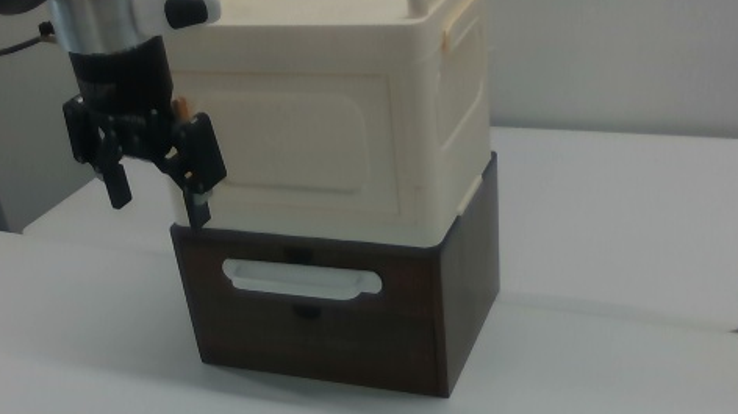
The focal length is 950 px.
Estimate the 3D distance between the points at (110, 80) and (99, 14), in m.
0.055
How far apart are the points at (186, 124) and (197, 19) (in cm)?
8.1
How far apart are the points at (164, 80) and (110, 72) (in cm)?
4.9
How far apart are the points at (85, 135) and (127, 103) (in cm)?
10.0
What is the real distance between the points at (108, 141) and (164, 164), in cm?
5.8
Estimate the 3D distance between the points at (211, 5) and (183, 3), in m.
0.022
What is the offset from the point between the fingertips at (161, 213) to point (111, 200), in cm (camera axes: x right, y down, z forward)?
-4.7, -1.2, 0.8
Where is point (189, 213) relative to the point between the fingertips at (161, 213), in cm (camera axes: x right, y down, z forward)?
3.0, 0.5, -3.9
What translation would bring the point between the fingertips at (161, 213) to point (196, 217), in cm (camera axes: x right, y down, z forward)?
3.5, 0.8, -3.5
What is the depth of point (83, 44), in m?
0.719
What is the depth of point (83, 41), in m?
0.717
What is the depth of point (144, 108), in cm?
76.1
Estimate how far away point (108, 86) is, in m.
0.745
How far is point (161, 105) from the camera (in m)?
0.770
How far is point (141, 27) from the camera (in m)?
0.719
